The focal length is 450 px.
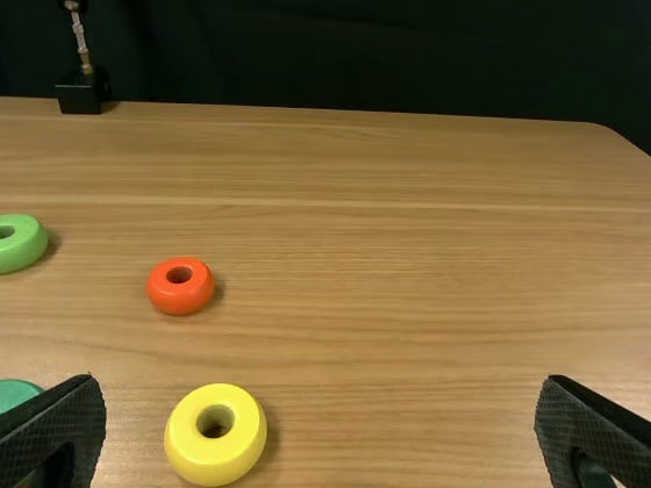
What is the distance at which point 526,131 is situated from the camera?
598 millimetres

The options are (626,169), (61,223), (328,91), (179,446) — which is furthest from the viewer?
(328,91)

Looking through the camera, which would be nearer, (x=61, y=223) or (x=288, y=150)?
(x=61, y=223)

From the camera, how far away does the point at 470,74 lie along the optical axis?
686 millimetres

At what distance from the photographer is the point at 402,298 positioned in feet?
1.073

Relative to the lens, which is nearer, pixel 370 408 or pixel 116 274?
pixel 370 408

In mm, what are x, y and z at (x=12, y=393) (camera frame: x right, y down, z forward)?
(-155, 74, 220)

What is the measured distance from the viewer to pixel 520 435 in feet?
0.815

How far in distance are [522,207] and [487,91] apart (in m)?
0.334

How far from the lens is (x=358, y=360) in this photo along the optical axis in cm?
28.0

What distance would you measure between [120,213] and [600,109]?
2.378ft

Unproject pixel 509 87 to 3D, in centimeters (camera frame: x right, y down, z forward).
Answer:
(28.7, -24.4, 69.8)

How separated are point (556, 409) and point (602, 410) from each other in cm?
1.4

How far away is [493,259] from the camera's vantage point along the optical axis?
372mm

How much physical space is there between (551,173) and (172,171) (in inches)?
16.13

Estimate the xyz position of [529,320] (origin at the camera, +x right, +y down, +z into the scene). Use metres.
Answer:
(0.143, 0.054, 0.319)

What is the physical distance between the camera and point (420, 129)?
574mm

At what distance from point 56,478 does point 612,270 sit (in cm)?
40.9

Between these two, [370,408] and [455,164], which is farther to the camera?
[455,164]

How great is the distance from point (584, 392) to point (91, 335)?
27.6 cm

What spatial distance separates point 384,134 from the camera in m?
0.556

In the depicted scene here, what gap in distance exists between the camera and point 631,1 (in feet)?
2.060

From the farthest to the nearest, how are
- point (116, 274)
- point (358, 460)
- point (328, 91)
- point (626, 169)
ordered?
point (328, 91), point (626, 169), point (116, 274), point (358, 460)
